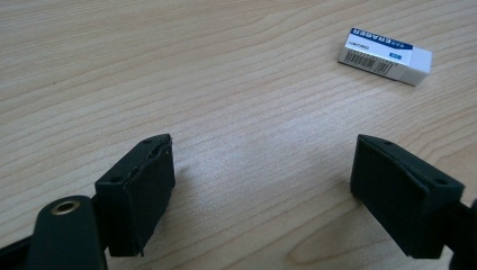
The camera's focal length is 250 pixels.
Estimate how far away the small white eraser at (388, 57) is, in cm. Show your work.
True size ≈ 4.2 cm
Endpoints: (346, 44), (429, 70)
Size in pixels = √((429 − 346)² + (70 − 44)²) = 87 px
Distance from the camera = focal length × true size / size in pixels = 250 × 4.2 / 87 = 12.1 cm
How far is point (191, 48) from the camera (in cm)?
14.3
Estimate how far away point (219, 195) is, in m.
0.102
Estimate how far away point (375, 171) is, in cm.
7.7
